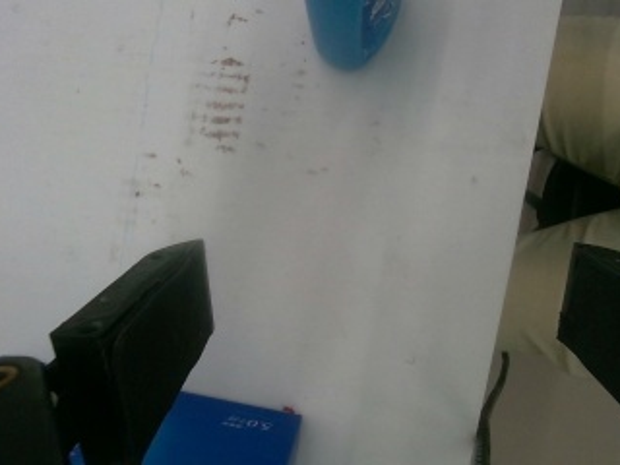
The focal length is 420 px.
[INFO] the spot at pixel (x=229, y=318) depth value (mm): 332
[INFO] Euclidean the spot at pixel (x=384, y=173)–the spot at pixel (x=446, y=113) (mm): 65
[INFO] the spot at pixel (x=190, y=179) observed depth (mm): 334
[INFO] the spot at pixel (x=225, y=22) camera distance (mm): 330
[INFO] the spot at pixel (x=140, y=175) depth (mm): 339
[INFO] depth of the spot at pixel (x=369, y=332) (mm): 319
